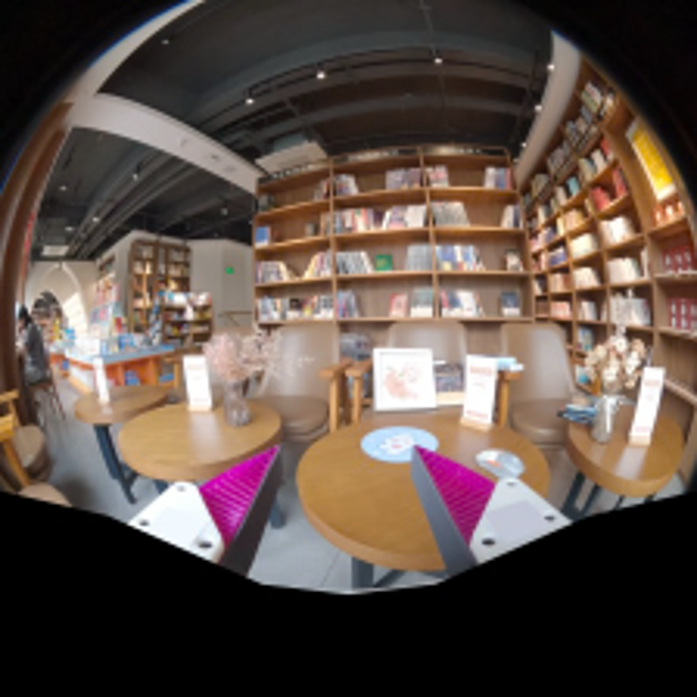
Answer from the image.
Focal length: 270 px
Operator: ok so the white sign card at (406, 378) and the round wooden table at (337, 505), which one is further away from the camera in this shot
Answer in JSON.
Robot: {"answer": "white sign card"}
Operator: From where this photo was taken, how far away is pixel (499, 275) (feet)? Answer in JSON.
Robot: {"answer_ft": 7}
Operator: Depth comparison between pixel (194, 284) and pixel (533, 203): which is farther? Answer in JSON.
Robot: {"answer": "pixel (194, 284)"}
